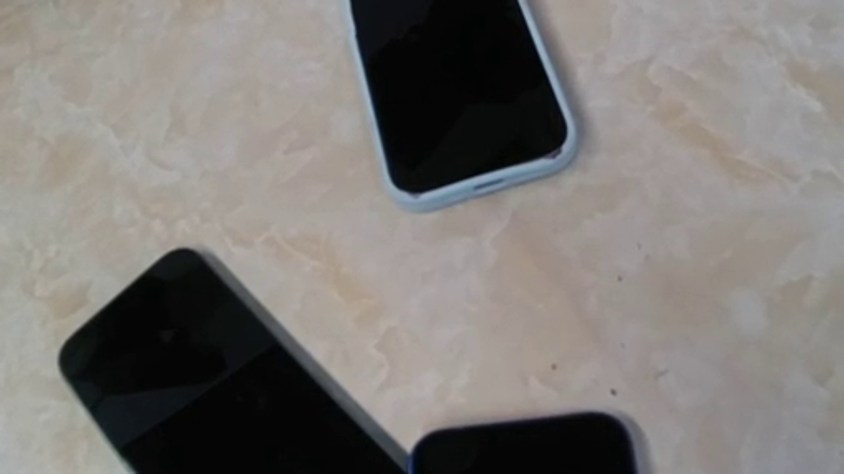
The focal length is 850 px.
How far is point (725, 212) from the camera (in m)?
0.299
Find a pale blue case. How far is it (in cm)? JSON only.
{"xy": [488, 183], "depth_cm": 31.2}
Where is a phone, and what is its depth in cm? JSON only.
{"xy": [466, 105], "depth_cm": 32.9}
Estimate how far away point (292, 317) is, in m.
0.305
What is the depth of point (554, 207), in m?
0.311
